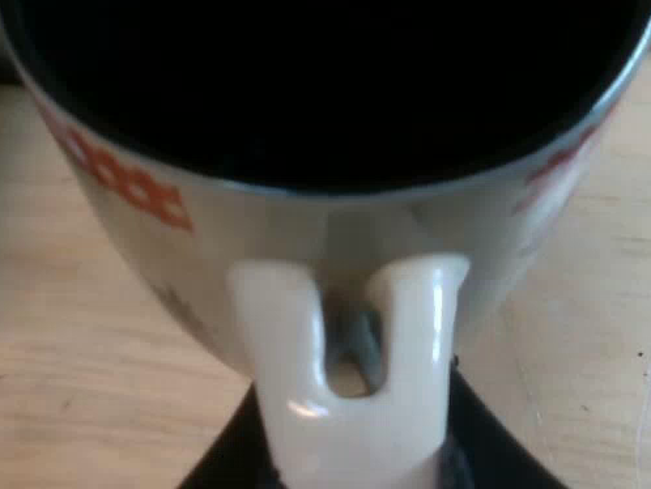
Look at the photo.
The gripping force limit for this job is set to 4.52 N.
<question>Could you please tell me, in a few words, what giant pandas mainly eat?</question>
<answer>Mostly bamboo</answer>
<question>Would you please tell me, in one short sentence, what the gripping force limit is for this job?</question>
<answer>The gripping force limit is 4.52 N.</answer>
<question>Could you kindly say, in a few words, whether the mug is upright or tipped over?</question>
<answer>It is upright.</answer>
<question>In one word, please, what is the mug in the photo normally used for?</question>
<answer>Drinking</answer>
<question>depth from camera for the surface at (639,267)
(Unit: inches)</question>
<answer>11</answer>
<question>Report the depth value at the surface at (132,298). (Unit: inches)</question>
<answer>11</answer>
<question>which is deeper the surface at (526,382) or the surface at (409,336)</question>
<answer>surface at (526,382)</answer>
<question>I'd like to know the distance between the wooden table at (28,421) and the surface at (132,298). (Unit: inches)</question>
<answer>2</answer>
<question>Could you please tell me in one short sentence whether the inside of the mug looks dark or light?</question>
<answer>The inside of the mug looks dark.</answer>
